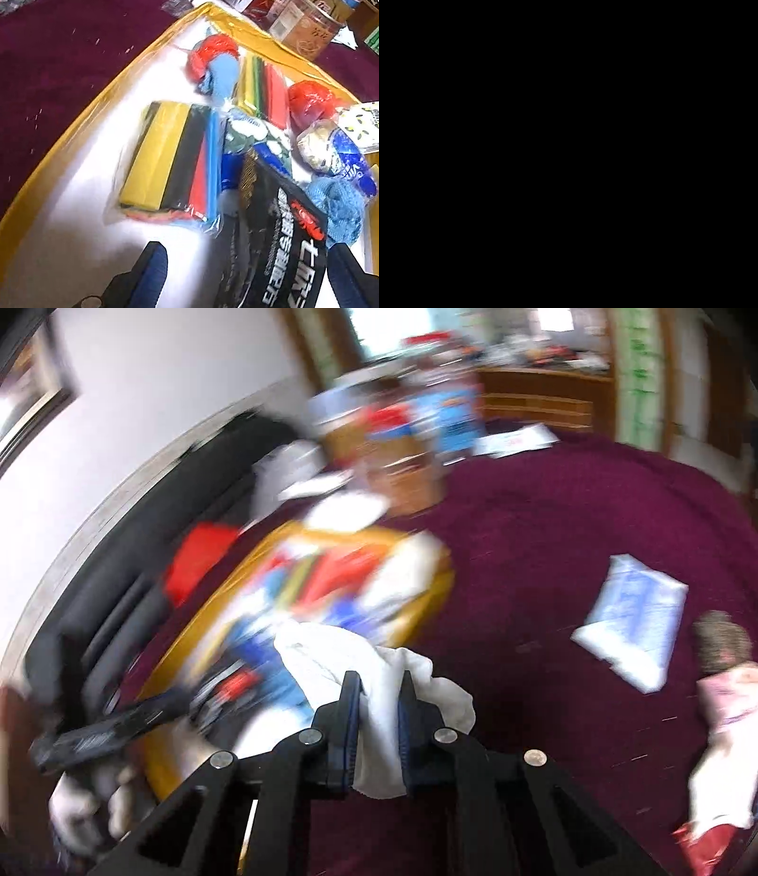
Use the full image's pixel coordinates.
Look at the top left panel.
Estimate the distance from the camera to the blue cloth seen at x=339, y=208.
16.7 cm
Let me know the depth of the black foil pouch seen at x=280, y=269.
11.4 cm
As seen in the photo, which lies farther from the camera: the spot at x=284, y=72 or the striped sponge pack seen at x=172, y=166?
the spot at x=284, y=72
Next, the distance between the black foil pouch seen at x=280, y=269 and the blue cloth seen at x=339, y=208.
8.0 cm
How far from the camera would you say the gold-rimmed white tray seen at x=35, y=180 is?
10.3 cm
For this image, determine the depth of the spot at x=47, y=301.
10.5 cm
